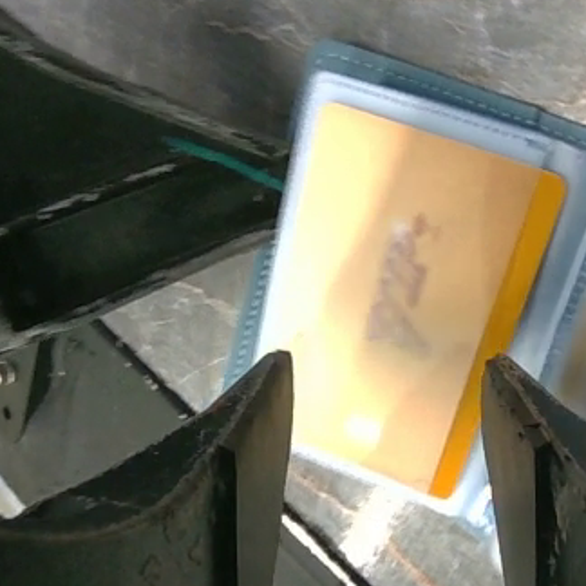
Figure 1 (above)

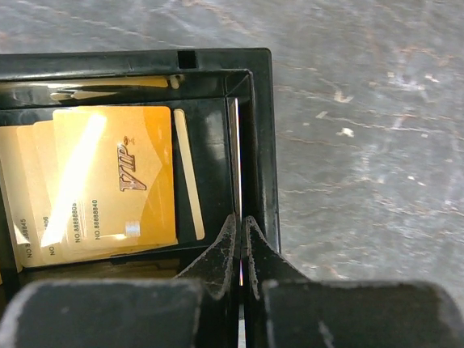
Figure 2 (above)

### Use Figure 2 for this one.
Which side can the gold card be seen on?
Left.

